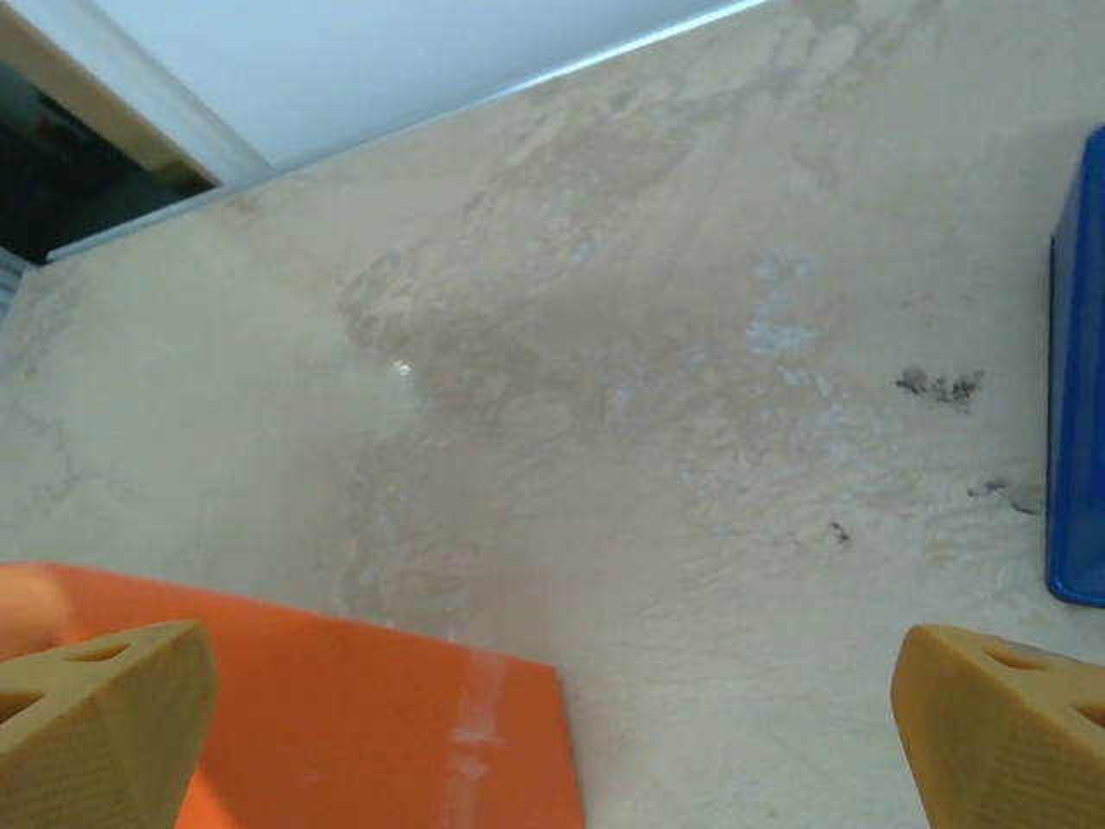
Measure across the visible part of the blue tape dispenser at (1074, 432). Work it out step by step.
Real size: about 14.7 cm
Edges: (1074, 182), (1074, 603)
Size in the image = 603 - 182 = 421 px
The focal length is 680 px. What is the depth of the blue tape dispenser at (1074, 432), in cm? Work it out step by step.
Depth = focal length * real size / size in the image = 680 * 14.7 / 421 = 23.7 cm
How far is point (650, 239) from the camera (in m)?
0.373
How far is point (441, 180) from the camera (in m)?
0.470
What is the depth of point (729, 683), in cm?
26.8
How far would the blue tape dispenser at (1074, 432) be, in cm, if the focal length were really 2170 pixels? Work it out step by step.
Depth = focal length * real size / size in the image = 2170 * 14.7 / 421 = 75.8 cm
